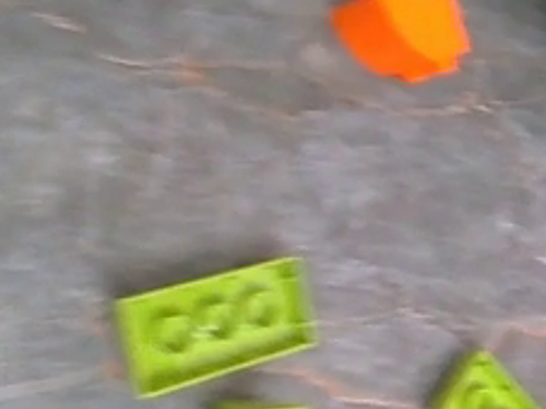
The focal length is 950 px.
Prompt: Which of the orange lego @ (402, 27) or the long green brick @ (210, 328) has the larger y coordinate if y increases downward in the image?
Response: The long green brick.

Prompt: With the origin at the orange lego @ (402, 27) and x increasing to the right in the image, is the long green brick @ (210, 328)'s x coordinate positive or negative?
Response: Negative.

Prompt: Trimming the picture strip by strip from its top, does the long green brick @ (210, 328) survive longer than the orange lego @ (402, 27)?
Response: Yes.

Prompt: Sorting the image centre and the orange lego @ (402, 27) by x ascending, which comes first, the centre or the object?
Response: The centre.

